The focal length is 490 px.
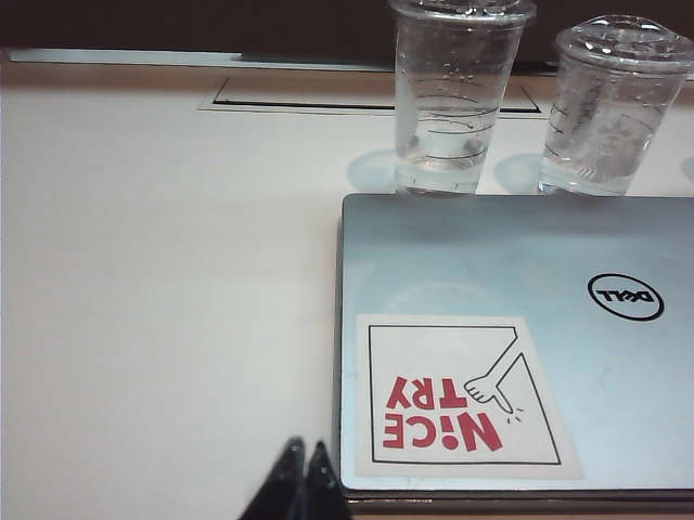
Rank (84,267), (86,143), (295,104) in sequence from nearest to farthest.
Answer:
(84,267) < (86,143) < (295,104)

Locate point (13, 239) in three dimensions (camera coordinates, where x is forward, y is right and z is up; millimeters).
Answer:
(349, -242, 15)

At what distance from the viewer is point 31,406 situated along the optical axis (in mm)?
239

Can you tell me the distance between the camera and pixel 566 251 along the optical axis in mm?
318

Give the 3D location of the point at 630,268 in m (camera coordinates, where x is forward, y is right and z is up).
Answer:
(0.306, 0.169, -0.004)

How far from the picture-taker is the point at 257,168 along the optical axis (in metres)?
0.445

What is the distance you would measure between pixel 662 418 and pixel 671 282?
0.111 m

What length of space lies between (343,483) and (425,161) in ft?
0.798

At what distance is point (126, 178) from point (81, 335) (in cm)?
19.1

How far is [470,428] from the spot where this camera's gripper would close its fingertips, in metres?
0.134

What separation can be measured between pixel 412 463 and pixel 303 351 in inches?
3.74

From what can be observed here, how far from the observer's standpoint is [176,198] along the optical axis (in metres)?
0.399

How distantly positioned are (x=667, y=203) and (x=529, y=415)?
9.78 inches

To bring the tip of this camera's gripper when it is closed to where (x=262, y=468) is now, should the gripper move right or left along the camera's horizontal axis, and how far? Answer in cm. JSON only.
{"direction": "left", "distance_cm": 3.2}

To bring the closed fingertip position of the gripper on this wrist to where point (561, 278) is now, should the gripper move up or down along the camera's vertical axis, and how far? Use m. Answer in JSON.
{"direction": "up", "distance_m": 0.027}

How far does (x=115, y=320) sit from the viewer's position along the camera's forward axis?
28.7 cm

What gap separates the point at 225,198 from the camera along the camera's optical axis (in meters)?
0.402

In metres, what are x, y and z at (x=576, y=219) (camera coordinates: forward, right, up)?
(0.351, 0.156, 0.030)

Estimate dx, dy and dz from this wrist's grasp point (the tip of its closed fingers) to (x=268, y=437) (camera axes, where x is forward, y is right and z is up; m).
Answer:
(0.134, -0.032, -0.044)

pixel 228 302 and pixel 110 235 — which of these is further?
pixel 110 235

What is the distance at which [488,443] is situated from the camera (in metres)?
0.205

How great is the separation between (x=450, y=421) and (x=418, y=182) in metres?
0.210

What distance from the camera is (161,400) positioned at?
0.800 feet

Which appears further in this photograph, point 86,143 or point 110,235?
point 86,143

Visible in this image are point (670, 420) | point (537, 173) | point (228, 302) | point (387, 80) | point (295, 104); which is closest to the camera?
point (670, 420)

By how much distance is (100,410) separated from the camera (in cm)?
23.9

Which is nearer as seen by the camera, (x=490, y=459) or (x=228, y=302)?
(x=490, y=459)
